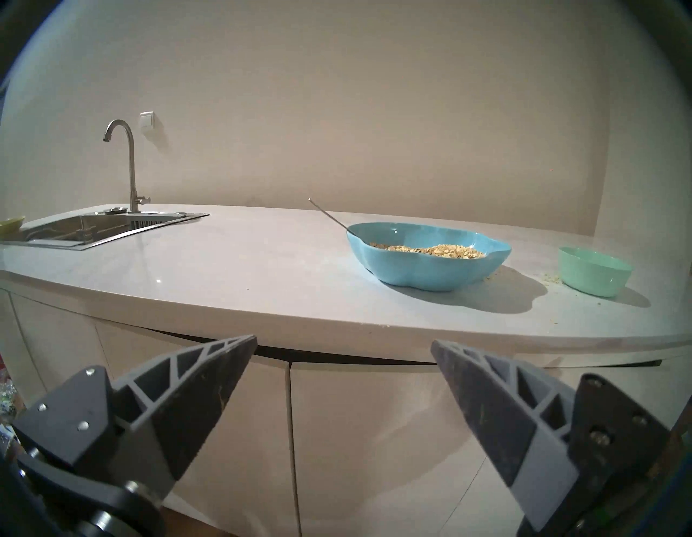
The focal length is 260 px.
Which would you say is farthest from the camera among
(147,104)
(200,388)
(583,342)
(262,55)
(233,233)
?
(147,104)

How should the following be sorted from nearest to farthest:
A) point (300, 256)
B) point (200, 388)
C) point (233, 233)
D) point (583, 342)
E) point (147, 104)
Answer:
point (200, 388)
point (583, 342)
point (300, 256)
point (233, 233)
point (147, 104)

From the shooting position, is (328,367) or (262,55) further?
(262,55)

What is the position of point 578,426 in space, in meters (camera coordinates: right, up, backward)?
(0.049, -0.033, -0.044)

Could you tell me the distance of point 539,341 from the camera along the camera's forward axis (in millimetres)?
232

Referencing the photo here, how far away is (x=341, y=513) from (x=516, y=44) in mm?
1650

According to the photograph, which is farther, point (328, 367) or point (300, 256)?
point (300, 256)

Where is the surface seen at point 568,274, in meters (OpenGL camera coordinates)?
(0.339, -0.007, -0.355)

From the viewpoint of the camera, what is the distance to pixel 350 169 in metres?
1.15

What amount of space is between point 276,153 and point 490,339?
1.17m

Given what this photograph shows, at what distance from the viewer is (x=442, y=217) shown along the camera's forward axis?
1.19 metres

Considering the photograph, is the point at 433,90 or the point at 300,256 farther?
the point at 433,90

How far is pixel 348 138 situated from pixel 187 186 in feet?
2.66

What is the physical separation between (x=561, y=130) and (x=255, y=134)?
1.42 m

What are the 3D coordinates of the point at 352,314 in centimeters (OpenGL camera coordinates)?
(0.7, -4.4, -25.7)

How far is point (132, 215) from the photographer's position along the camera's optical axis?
77.3 cm

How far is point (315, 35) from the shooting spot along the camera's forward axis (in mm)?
961

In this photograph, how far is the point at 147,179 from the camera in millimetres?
1193

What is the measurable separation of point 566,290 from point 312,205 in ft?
3.39

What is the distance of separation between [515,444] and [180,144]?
1507 mm

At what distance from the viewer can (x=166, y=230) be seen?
621 mm

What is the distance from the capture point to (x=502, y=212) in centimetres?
117.3

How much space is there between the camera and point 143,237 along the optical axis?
21.45 inches
